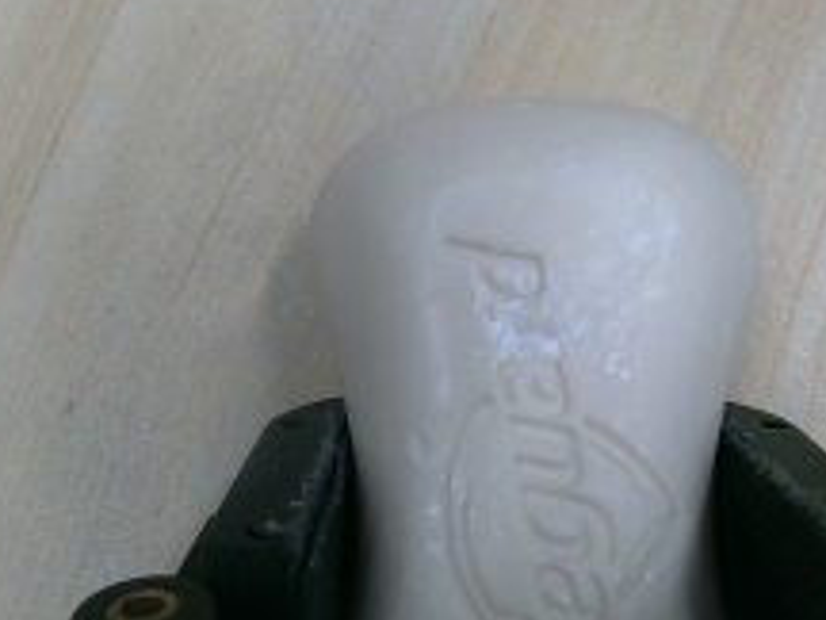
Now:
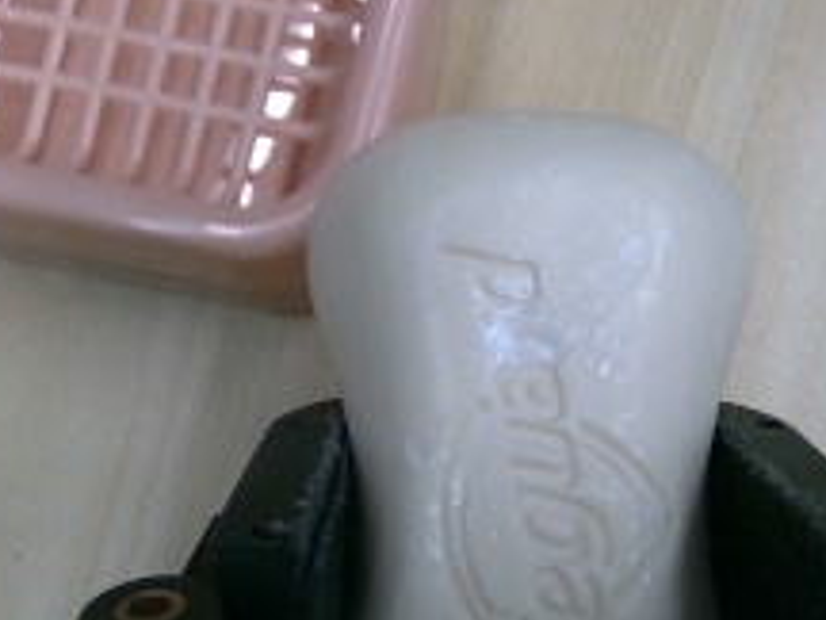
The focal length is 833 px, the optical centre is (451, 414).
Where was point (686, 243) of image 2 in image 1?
moved
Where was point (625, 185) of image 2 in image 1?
moved
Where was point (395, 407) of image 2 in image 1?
moved
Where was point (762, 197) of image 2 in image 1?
out of view
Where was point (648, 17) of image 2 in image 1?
out of view
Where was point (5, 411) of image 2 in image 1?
out of view
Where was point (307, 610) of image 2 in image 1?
on the gripper
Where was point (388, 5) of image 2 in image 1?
out of view
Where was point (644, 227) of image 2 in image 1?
moved
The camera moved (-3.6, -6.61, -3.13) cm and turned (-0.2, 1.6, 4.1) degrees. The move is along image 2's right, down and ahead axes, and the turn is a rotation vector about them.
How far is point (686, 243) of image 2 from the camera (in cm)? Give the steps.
Match in image 1: it moved, so can't triangulate
Estimated depth ≈ 7.8 cm
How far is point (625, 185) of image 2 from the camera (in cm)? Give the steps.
Match in image 1: it moved, so can't triangulate
Estimated depth ≈ 7.7 cm
